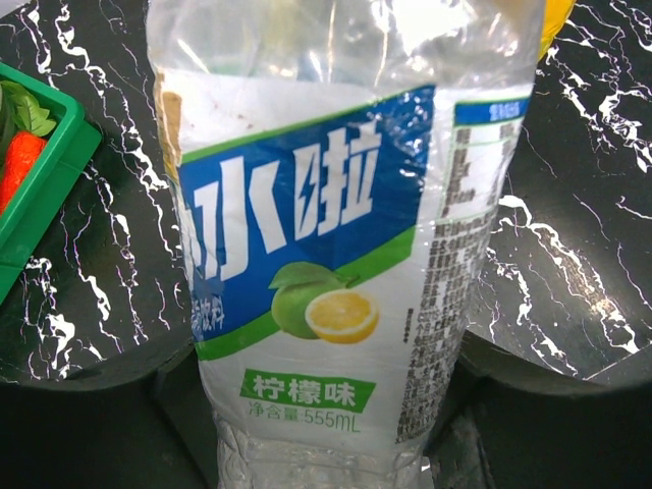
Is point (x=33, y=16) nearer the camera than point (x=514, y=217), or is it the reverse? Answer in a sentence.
I'd say point (x=514, y=217).
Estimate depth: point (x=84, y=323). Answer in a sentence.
That's 42.2 cm.
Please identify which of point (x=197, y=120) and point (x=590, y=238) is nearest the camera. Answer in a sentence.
That's point (x=197, y=120).
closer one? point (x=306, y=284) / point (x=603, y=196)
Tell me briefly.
Looks like point (x=306, y=284).
